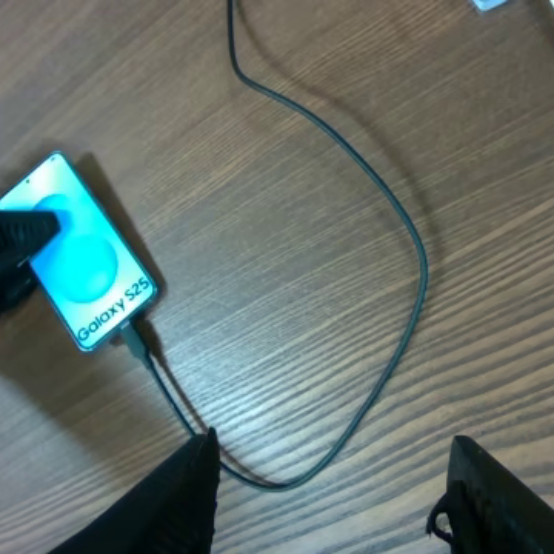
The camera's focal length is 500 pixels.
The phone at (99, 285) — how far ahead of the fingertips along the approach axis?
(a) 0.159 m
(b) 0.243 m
(b) 0.243 m
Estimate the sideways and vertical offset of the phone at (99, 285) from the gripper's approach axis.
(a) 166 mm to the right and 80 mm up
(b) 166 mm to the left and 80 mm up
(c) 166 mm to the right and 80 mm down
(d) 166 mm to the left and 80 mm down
(d) 166 mm to the left and 80 mm down
